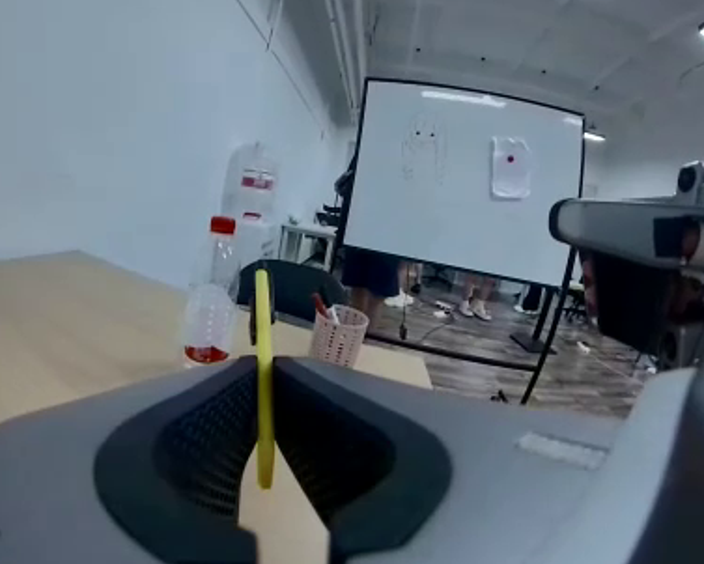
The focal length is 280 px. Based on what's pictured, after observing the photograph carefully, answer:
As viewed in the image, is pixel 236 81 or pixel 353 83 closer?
pixel 236 81

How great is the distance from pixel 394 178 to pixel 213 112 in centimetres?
94.0

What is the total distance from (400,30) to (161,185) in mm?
3666

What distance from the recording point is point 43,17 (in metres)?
0.209

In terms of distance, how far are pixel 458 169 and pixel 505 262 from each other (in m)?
0.487

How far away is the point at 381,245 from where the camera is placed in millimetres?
1378

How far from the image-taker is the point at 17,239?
0.380m

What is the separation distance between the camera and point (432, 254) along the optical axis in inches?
54.19

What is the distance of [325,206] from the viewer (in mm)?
4176

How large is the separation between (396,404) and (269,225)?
5.246ft

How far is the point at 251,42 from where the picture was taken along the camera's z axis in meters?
1.204

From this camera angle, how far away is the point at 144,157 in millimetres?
752

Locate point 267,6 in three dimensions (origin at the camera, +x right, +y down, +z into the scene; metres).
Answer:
(-0.410, -1.778, 1.249)

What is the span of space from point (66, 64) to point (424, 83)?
57.45 inches

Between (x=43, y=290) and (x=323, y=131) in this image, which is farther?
(x=323, y=131)

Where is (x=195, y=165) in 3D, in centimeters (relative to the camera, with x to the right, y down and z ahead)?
(-69.7, -52.9, 106.7)

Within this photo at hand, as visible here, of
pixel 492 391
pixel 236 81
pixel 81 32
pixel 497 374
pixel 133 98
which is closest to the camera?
pixel 81 32

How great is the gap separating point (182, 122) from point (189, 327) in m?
1.033

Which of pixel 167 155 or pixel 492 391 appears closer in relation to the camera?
pixel 167 155

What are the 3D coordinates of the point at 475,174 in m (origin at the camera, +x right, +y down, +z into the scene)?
(0.596, -0.472, 1.288)

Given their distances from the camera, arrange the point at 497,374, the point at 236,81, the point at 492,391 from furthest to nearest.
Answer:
the point at 497,374
the point at 492,391
the point at 236,81

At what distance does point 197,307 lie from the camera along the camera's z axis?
1.037 ft

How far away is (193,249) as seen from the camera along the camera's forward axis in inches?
49.06
